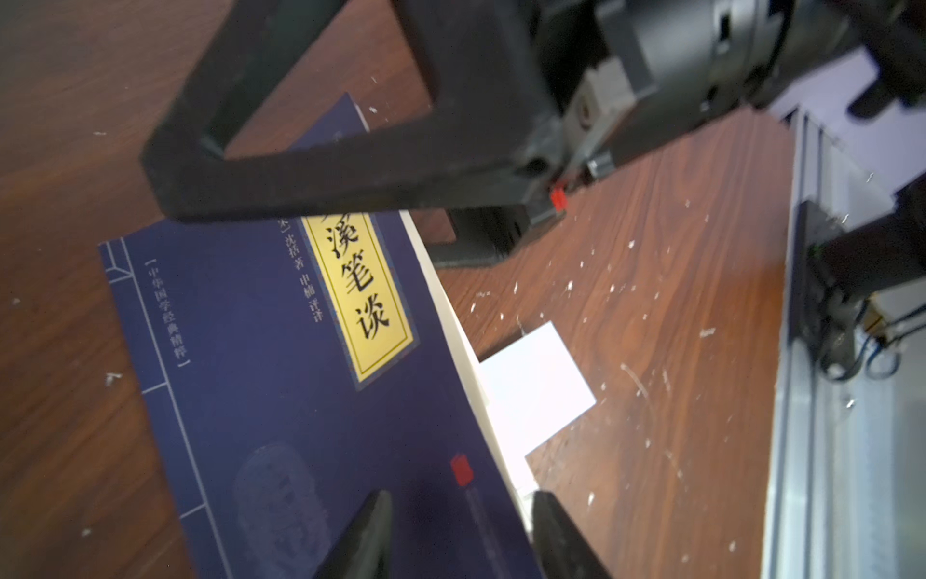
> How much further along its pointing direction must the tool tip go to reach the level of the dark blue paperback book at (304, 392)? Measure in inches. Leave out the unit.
1.5
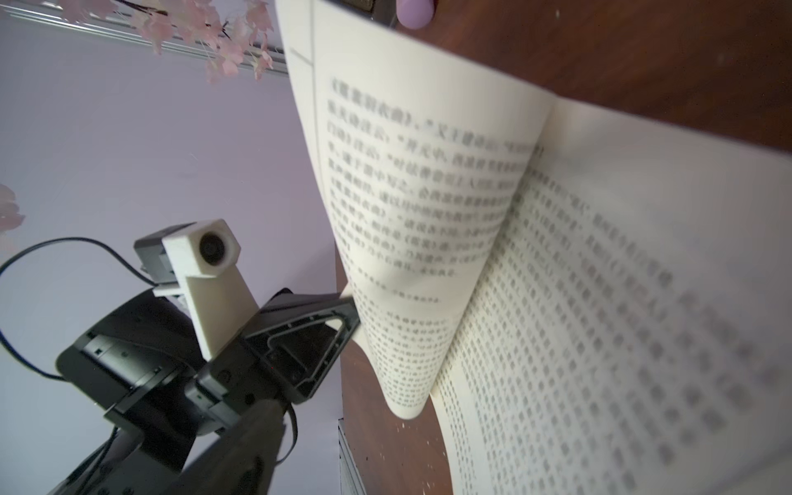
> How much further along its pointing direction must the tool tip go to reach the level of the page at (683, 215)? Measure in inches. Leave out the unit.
0.4
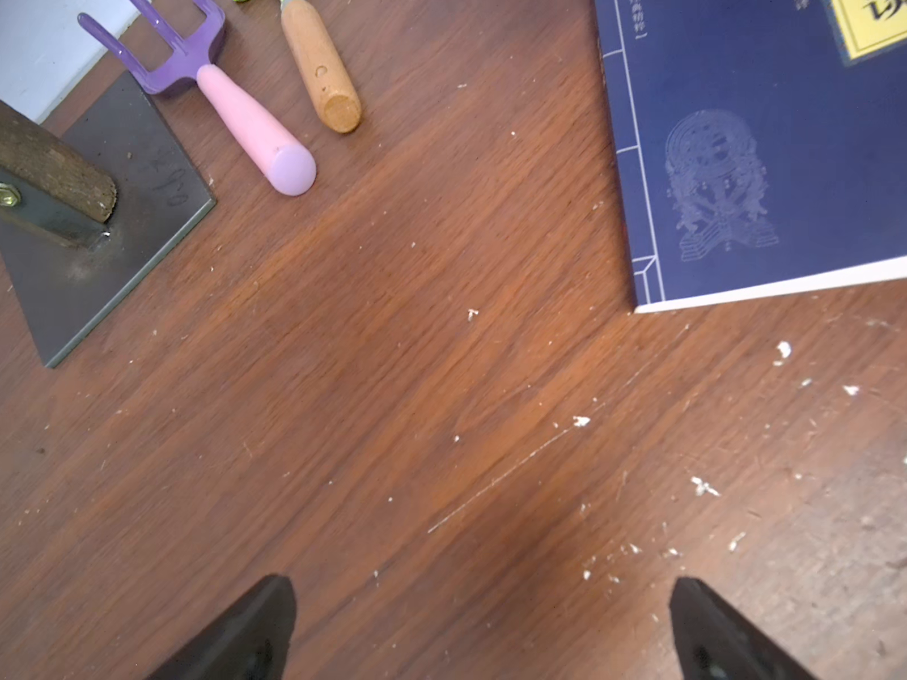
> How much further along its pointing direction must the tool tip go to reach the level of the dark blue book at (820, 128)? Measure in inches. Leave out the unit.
4.4
